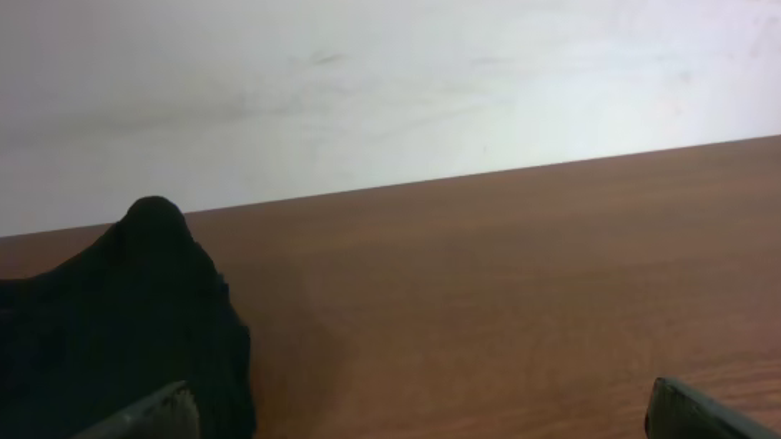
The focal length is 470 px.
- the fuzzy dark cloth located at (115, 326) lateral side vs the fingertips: Left.
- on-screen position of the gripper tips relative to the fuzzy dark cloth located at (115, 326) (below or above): Below.
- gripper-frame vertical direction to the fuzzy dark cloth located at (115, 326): Down.
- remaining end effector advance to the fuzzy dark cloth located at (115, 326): 16.8 centimeters.
